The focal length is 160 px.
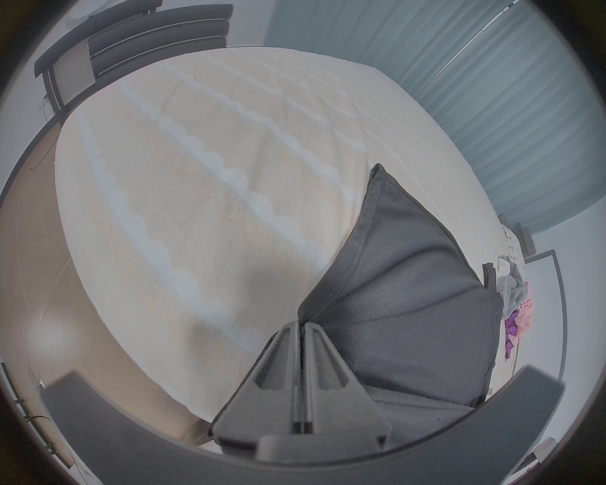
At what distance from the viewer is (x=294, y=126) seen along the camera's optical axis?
0.164 metres

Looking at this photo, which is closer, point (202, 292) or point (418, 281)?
point (202, 292)

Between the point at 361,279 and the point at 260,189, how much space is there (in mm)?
107

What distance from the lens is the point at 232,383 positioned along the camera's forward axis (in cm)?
8.1

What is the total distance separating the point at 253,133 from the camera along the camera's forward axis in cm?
14.0

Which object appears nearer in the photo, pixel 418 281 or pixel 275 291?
pixel 275 291

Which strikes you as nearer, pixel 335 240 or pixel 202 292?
pixel 202 292

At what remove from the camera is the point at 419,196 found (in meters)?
0.217

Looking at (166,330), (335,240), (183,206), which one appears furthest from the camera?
(335,240)

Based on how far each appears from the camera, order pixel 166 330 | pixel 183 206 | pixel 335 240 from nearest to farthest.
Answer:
pixel 166 330 < pixel 183 206 < pixel 335 240

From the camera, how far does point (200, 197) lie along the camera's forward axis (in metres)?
0.106

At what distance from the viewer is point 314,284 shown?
119 millimetres

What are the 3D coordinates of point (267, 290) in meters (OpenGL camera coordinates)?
(-0.024, -0.032, -0.106)

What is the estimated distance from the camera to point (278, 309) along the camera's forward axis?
0.105m

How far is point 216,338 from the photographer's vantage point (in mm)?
86

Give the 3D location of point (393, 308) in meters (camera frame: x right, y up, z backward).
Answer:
(0.080, -0.058, -0.127)

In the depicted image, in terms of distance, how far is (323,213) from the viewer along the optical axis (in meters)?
0.140

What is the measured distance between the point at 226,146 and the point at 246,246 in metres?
0.094

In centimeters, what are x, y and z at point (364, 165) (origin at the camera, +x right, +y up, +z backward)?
(7.6, 9.4, -18.3)

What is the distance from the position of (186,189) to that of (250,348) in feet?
0.392

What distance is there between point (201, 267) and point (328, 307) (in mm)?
89

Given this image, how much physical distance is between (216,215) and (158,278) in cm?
5.8

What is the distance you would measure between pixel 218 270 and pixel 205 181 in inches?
2.72
